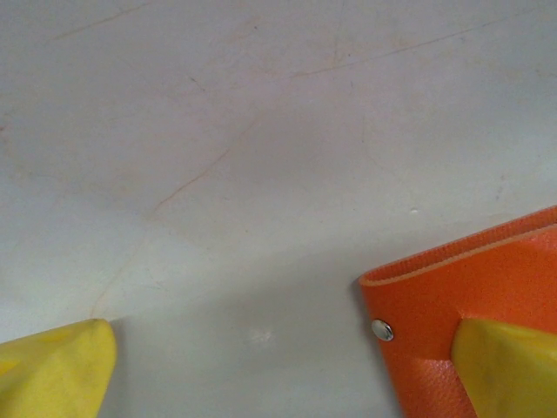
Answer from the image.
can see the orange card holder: Yes
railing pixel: Not in frame
